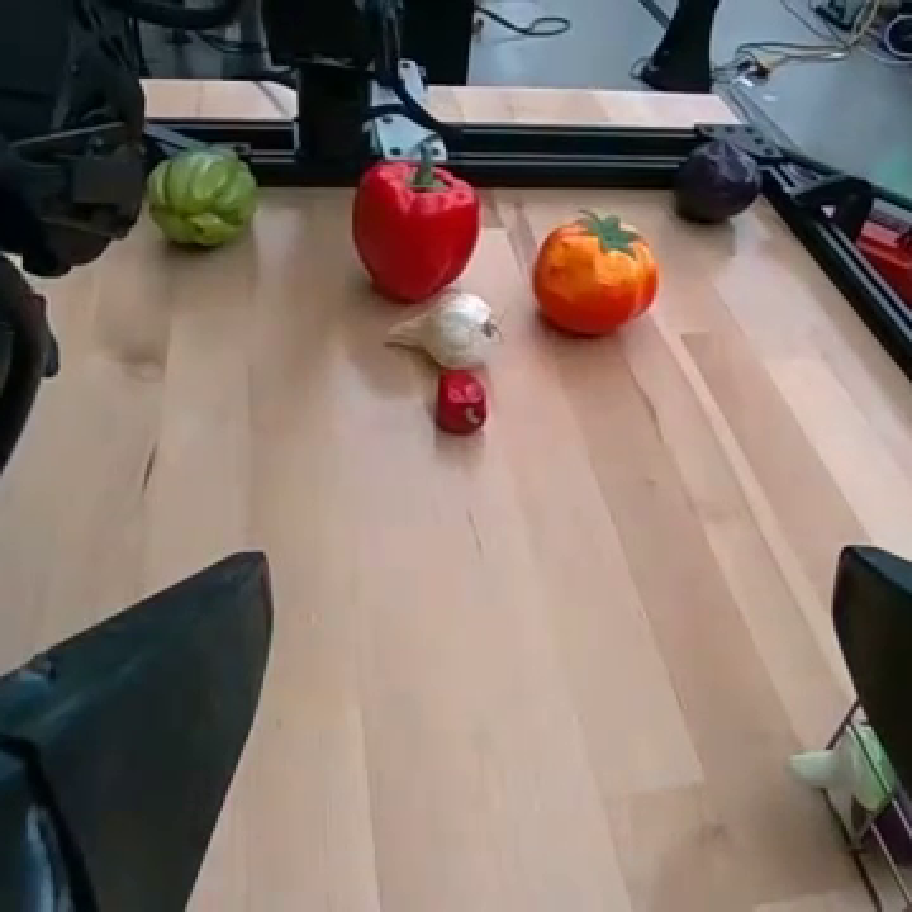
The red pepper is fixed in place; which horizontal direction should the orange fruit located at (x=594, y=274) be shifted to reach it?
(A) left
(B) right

(A)

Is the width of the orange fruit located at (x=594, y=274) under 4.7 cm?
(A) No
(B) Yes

(A)

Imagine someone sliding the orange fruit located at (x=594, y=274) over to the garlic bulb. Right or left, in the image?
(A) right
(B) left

(B)

